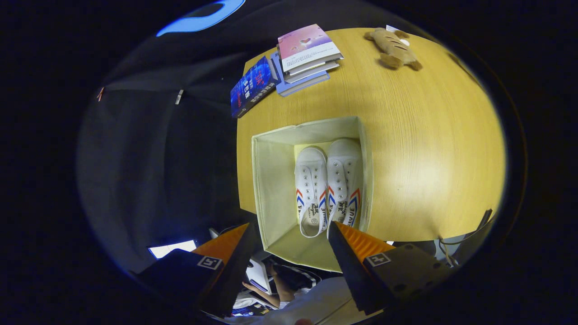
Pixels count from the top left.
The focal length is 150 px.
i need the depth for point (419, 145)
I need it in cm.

Point (419, 145) sits about 16.3 cm away.

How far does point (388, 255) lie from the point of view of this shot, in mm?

I'd estimate 61 mm.

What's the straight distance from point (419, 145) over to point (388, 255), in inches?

Just about 7.8 in.

